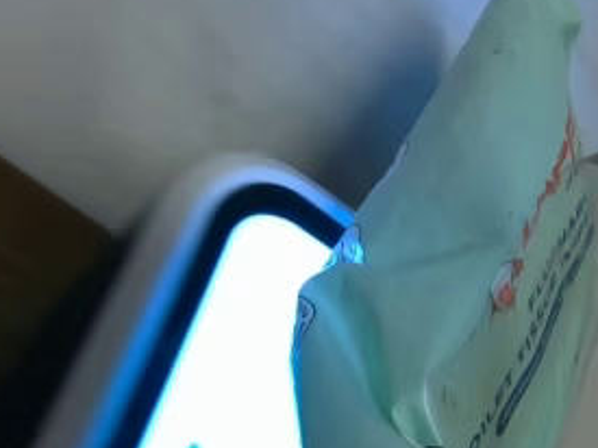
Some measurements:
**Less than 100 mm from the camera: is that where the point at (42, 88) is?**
no

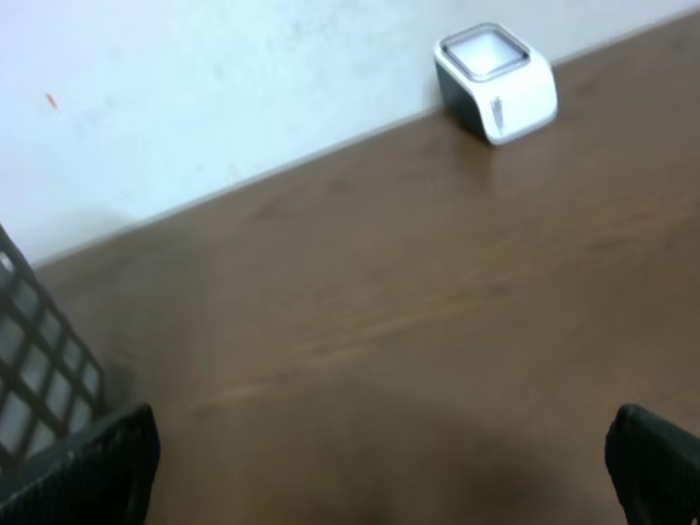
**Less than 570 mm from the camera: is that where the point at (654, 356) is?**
yes

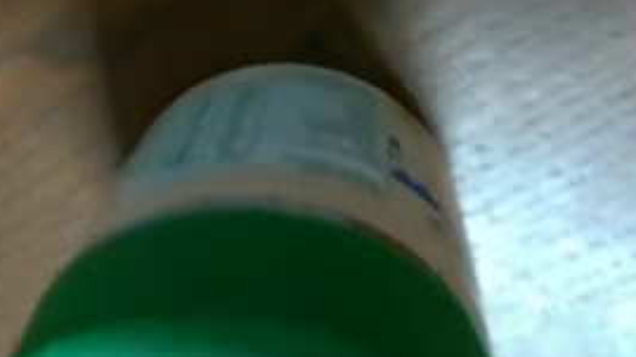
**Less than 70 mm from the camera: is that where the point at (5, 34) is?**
no

